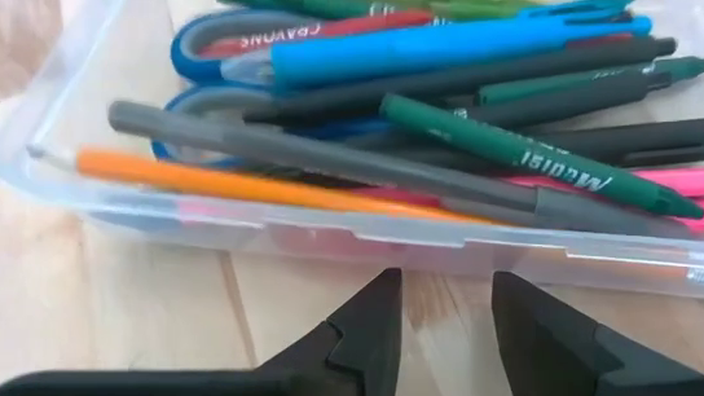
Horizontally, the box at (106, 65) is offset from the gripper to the left.
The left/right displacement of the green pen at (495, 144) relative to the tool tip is 1.4 centimeters to the right.
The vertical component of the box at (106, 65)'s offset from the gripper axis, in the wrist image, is 5.3 centimeters up.
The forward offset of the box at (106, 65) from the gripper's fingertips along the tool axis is 8.1 centimeters.
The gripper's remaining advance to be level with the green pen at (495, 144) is 2.4 centimeters.
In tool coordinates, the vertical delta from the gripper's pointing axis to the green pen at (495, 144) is 3.2 centimeters up.
